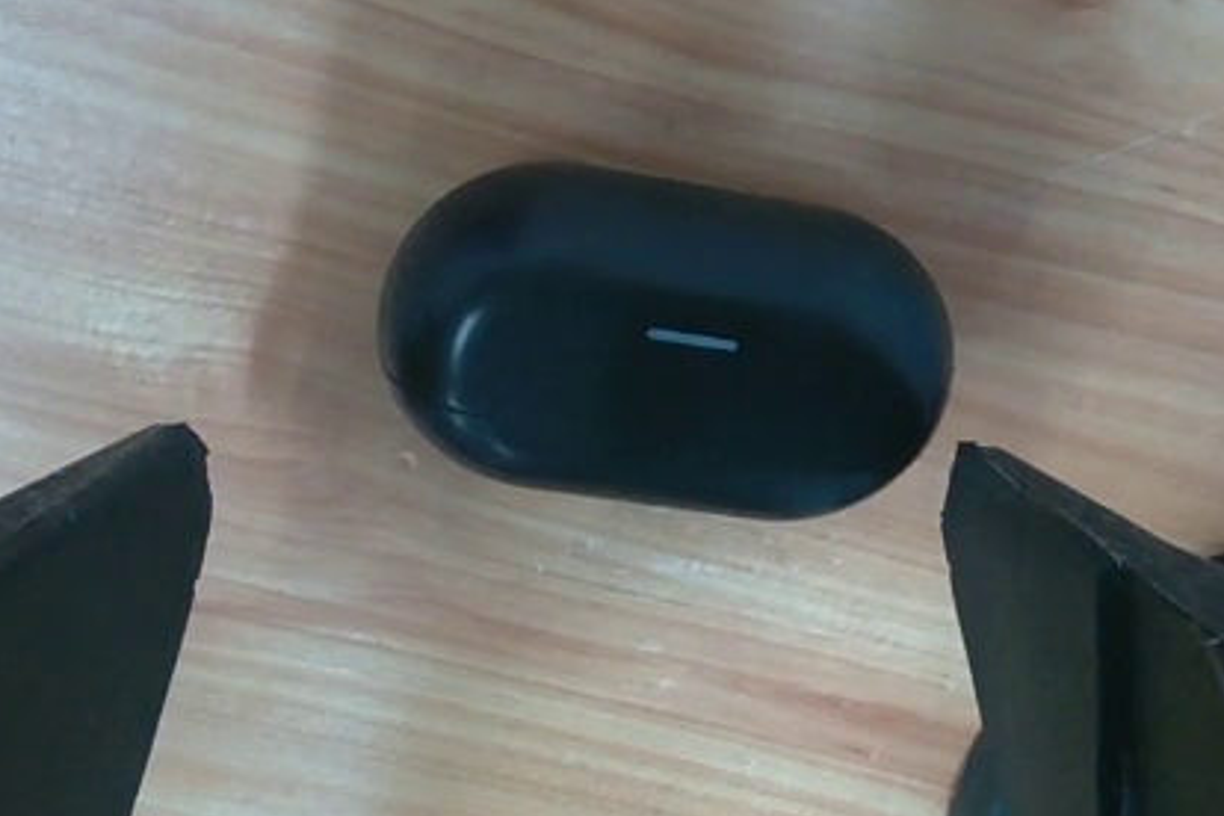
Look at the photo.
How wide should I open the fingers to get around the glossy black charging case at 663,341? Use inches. roughly 1.5 in
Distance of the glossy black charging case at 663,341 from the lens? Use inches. roughly 5.5 in
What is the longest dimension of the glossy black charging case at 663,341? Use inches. roughly 2.6 in
